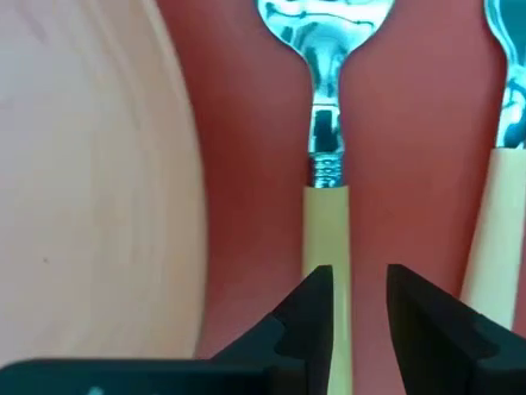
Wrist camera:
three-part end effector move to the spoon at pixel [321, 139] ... left by 1.1 centimeters, up by 3.6 centimeters, forward by 1.7 centimeters
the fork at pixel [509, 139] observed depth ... 11.7 centimeters
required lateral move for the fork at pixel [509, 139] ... right
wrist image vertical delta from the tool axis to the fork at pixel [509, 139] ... up by 3.6 centimeters
